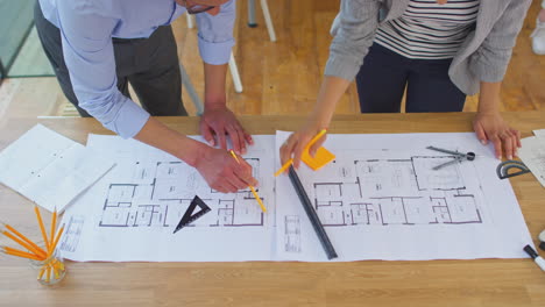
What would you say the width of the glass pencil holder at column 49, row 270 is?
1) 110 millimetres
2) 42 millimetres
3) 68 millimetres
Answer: 3) 68 millimetres
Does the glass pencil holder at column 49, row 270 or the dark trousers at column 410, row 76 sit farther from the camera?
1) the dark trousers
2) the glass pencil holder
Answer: 1) the dark trousers
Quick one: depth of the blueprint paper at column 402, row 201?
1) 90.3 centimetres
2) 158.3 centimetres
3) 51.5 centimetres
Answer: 2) 158.3 centimetres
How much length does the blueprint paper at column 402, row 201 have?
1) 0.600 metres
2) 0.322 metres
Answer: 1) 0.600 metres
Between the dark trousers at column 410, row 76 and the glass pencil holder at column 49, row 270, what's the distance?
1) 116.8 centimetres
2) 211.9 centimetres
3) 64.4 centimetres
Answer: 1) 116.8 centimetres
